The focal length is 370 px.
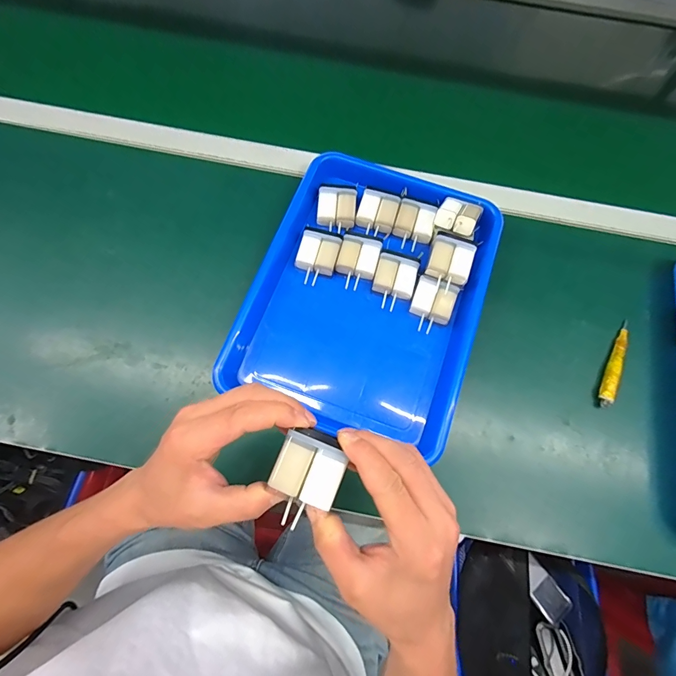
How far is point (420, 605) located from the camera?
0.742 ft

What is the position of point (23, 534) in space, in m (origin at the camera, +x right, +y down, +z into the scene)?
(-0.262, 0.164, 0.307)

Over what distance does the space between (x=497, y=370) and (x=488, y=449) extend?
0.301ft

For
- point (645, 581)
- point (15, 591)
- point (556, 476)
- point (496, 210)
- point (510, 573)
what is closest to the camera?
point (15, 591)

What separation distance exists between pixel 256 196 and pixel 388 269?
231 mm

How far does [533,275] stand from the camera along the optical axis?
46.5cm

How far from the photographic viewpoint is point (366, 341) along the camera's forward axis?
42.2cm

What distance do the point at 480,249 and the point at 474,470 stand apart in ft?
0.833

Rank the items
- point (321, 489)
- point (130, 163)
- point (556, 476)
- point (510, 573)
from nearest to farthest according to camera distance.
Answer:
point (321, 489) < point (556, 476) < point (130, 163) < point (510, 573)

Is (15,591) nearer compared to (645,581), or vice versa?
(15,591)

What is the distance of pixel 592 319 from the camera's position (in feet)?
1.477

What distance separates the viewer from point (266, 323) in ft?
1.380

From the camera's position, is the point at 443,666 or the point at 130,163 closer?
the point at 443,666

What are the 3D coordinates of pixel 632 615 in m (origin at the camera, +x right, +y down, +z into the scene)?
(0.684, 0.645, 0.855)

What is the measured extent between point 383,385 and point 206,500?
0.224 m

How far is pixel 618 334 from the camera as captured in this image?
1.459 ft

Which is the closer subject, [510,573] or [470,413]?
[470,413]

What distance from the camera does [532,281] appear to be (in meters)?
0.463

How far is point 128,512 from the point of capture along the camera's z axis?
0.270 meters

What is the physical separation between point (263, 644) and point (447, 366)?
1.092ft

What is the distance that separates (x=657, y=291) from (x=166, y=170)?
2.161 ft

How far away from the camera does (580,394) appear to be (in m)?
0.429

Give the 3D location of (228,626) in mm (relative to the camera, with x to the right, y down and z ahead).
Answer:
(-106, 280, 357)
